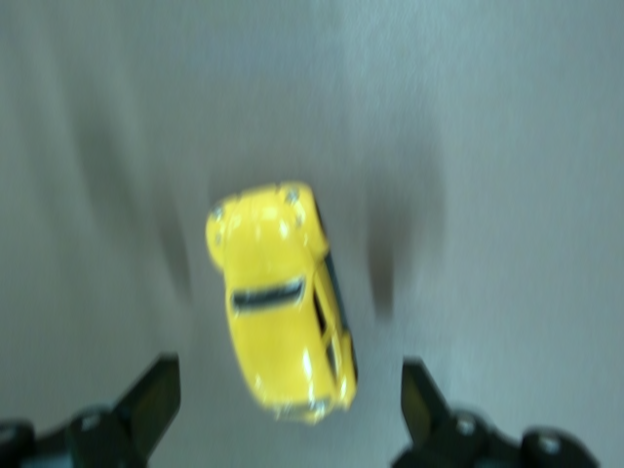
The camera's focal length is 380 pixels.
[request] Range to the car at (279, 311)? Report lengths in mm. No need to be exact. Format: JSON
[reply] {"result_mm": 145}
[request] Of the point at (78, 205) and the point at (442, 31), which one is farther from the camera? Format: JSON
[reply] {"result": "point at (78, 205)"}
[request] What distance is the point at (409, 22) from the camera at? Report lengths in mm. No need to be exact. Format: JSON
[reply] {"result_mm": 143}
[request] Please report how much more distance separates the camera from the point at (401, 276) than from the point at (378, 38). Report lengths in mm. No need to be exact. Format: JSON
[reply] {"result_mm": 24}
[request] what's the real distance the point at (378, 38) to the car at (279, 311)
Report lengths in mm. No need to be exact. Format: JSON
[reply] {"result_mm": 112}
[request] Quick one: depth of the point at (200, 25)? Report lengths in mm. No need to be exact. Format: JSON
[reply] {"result_mm": 150}
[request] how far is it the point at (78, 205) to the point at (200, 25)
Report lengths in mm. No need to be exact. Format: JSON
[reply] {"result_mm": 98}
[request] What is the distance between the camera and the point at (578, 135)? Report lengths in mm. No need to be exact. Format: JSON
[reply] {"result_mm": 148}
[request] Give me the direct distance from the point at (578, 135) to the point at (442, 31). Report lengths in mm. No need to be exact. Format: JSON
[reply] {"result_mm": 67}
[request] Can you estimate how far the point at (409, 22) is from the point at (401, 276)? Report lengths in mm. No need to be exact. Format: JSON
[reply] {"result_mm": 103}
